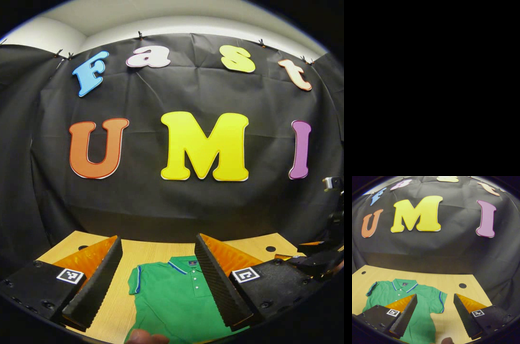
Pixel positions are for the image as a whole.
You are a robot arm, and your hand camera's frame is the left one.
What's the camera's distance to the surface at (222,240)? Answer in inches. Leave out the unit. 22.9
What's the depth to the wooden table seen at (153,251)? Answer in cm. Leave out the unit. 52.2
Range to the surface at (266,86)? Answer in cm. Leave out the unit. 54.6
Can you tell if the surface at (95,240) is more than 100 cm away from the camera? No
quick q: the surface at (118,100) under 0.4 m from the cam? No
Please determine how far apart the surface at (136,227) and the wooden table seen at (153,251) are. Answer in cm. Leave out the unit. 13.4
